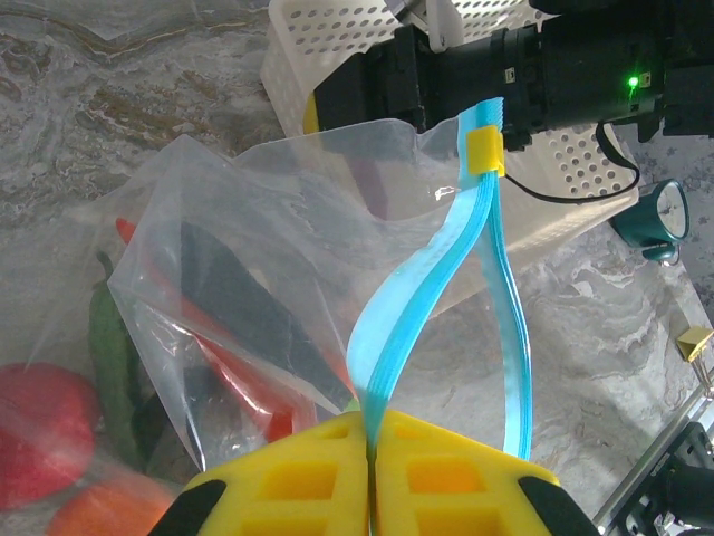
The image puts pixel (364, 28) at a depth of 35.1 cm.
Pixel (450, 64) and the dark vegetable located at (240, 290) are 19.6 cm apart.
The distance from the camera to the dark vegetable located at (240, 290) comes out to 30.7 cm.
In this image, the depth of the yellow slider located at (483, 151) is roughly 12.0 cm.
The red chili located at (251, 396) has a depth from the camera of 29.3 cm.
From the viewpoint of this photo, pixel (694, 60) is 17.6 cm away.
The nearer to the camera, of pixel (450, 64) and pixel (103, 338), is pixel (450, 64).
